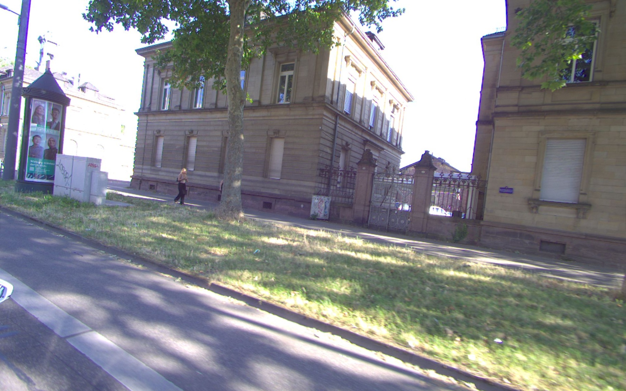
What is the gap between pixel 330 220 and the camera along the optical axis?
1511 centimetres

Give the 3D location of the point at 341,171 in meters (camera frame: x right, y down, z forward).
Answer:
(1.54, -1.78, 18.31)

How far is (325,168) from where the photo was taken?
633 inches

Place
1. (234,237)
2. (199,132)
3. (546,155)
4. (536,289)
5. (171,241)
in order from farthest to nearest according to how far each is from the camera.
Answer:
(199,132) > (546,155) > (234,237) > (171,241) > (536,289)

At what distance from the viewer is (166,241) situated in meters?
7.08

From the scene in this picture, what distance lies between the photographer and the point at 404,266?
6766 millimetres

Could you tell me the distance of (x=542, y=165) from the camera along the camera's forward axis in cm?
1094

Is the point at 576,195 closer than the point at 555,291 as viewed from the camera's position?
No

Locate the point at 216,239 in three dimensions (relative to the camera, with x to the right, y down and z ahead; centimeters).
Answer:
(-235, 81, 772)

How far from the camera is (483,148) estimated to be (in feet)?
52.0

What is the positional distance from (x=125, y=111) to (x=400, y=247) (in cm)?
5207

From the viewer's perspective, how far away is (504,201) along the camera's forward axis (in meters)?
11.5

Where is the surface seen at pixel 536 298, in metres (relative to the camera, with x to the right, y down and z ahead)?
(3.67, 1.50, 5.31)

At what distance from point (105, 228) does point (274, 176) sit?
10.2 metres

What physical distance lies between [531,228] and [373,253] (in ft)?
22.2

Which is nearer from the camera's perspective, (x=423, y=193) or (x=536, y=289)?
(x=536, y=289)

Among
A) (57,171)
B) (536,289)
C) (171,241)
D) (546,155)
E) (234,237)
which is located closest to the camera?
(536,289)

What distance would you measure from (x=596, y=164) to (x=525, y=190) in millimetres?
2057

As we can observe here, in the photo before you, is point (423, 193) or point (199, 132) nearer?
point (423, 193)

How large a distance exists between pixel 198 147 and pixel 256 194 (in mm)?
5712

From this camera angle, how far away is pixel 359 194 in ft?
47.2

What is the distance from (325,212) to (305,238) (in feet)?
20.8

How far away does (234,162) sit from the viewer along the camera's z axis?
10601 mm
